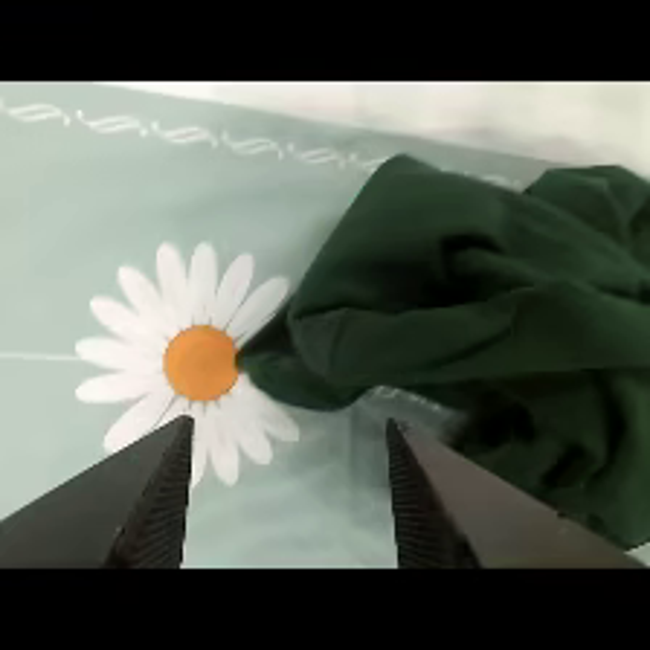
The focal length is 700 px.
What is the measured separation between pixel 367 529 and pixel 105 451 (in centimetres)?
14.3

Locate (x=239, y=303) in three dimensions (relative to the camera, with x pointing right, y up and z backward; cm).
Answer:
(-3.2, 1.7, -34.7)

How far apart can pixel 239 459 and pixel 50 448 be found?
89mm

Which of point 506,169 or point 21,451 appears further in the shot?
point 506,169

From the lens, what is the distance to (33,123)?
31.7 centimetres

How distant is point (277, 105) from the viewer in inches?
14.09

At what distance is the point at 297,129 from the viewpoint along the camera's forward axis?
14.22 inches

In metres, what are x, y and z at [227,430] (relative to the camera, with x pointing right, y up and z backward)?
(-0.037, -0.047, -0.344)

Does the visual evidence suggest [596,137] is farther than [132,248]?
Yes

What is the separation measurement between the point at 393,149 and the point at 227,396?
0.161 meters

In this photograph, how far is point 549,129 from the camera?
0.414 m

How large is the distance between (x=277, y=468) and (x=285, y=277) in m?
0.098

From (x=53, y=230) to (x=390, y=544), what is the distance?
0.768ft

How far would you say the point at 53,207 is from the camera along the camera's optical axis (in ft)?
1.047

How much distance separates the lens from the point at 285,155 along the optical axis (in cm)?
35.9

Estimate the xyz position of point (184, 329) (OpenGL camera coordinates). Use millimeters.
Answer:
(-57, 3, -338)

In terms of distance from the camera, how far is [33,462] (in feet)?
1.027

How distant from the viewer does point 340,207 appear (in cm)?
36.8

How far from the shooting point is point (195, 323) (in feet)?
1.114

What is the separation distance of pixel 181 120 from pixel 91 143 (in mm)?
45
